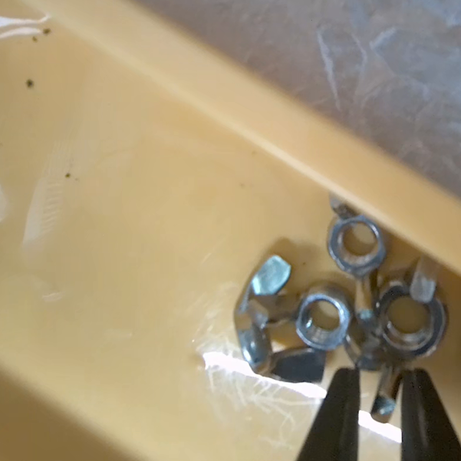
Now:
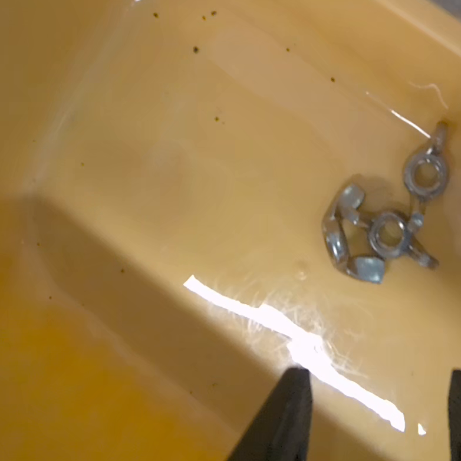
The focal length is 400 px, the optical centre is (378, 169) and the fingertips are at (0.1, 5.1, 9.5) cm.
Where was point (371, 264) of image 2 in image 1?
[300, 360]
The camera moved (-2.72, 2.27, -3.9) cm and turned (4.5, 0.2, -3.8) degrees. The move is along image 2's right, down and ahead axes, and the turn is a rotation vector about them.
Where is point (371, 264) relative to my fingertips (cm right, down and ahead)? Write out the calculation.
In image 1: (300, 360)
Lens distortion: small
Corrected for the turn = (300, 360) rotated by (-4.5, -0.2, 3.8) degrees = (281, 394)
Shift in y = 394 - 264 = 130 px
Pixels from centre = 394 - 169 = 225 px
Depth = (focal length * move down - pixels from centre * move ahead) / shift = (400 * 2.27 - 225 * (-3.9)) / 130 = (908 - (-877.5)) / 130 = 1785.5 / 130 = 13.7 cm
Right of the camera ~ -0.3 cm
Down from the camera ~ 3.0 cm
Offset = (right, down, depth) - fingertips = (-0.3, 3.0, 13.7) - (0.1, 5.1, 9.5) = (-0.4, -2.1, 4.2) cm
Would the fingertips close on that exact spot? no
